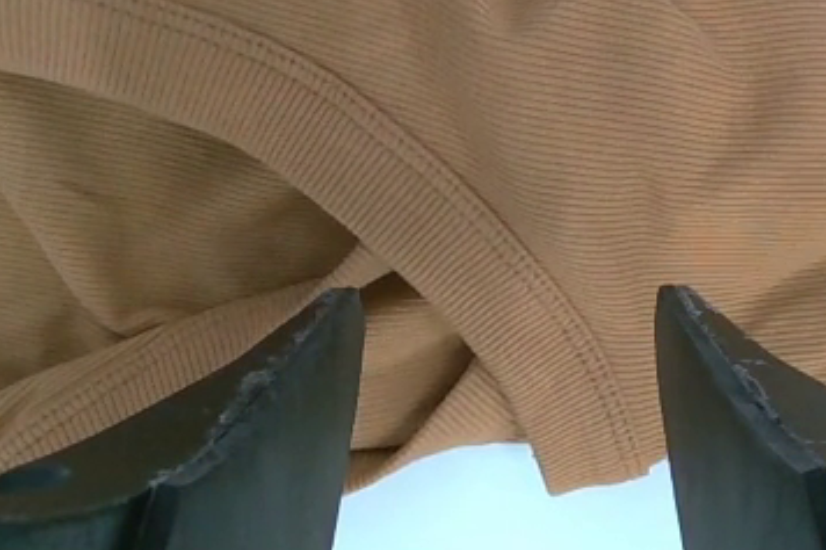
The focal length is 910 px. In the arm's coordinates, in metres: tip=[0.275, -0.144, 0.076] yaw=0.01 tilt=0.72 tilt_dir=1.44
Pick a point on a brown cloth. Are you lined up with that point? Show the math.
Brown cloth: pixel (186, 73)
Spot straight below the gripper: (484, 254)
Error right in the image: about -0.058 m
Error up in the image: about 0.039 m
Image right, in the arm's axes = (cos(yaw), sin(yaw)) = (cos(0.01), sin(0.01)) = (1.000, 0.010)
Image up, in the arm's axes = (-sin(yaw), cos(yaw)) = (-0.010, 1.000)
Move = error right * image right + error up * image up = -0.058 * (1.000, 0.010) + 0.039 * (-0.010, 1.000) = (-0.058, 0.038) m
Target = tip + move = (0.275, -0.144) + (-0.058, 0.038) = (0.217, -0.106) m
Distance to move = sqrt((-0.058)^2 + 0.038^2) = 0.069 m
Lined up (within 0.02 m)? 0.069 >= 0.02, so no
